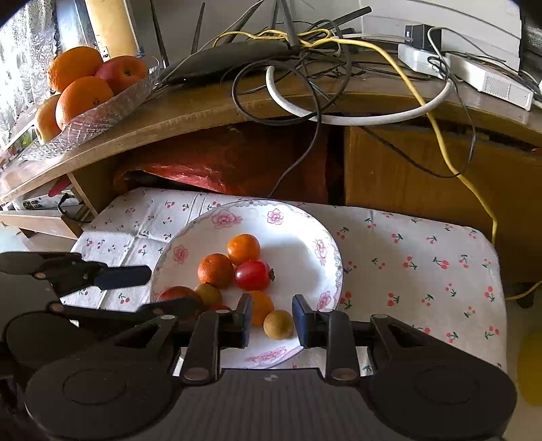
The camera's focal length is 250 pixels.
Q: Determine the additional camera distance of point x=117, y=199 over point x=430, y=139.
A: 187mm
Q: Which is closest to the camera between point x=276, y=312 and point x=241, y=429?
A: point x=241, y=429
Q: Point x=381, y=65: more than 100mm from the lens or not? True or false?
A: true
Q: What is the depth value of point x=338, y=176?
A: 388mm
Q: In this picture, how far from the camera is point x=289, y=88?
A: 203mm
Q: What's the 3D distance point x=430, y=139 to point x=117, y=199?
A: 457mm
